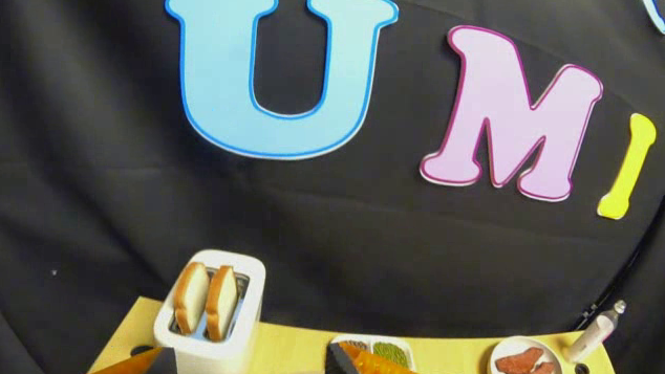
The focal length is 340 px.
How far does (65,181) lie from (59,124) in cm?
12.6

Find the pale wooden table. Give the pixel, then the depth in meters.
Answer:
(298, 350), 0.534 meters

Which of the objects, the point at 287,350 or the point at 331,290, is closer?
the point at 287,350

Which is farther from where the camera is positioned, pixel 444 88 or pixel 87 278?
pixel 87 278

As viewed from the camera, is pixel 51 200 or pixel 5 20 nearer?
pixel 5 20

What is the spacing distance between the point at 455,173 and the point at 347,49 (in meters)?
0.281

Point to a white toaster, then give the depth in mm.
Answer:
(207, 349), 347 mm

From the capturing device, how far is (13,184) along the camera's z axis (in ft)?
1.387

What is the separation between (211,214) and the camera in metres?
0.543

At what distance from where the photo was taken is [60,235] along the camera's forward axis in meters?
0.498

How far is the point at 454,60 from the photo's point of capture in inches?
18.27

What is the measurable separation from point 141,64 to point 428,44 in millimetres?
438

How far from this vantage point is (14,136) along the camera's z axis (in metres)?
0.397

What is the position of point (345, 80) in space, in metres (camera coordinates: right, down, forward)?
(0.026, -0.177, 0.472)

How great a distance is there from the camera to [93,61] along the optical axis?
0.400m

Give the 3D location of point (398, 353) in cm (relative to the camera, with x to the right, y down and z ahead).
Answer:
(13.9, 33.9, 54.3)

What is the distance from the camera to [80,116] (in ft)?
1.392

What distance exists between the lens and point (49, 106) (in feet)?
1.309

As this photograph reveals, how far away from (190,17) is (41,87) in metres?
0.292

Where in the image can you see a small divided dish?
[377,350]

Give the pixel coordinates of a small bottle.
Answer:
(597, 334)
